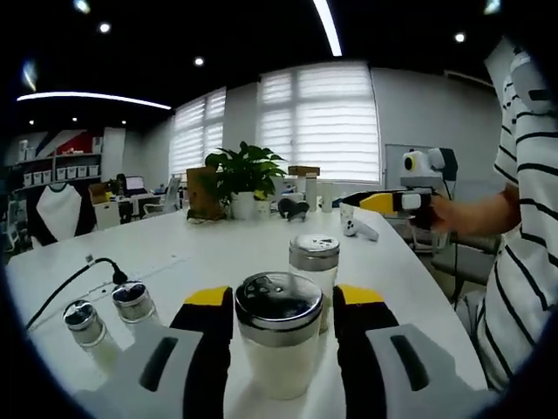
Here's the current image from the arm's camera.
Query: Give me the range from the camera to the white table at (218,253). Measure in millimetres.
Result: 444 millimetres
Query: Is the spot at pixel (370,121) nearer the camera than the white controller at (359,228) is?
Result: nope
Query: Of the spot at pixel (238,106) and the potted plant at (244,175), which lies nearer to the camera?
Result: the potted plant at (244,175)
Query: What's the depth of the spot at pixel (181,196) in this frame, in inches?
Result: 116.0 inches
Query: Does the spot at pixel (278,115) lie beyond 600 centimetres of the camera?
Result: nope
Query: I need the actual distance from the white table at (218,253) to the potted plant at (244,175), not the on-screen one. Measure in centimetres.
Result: 43.3 centimetres
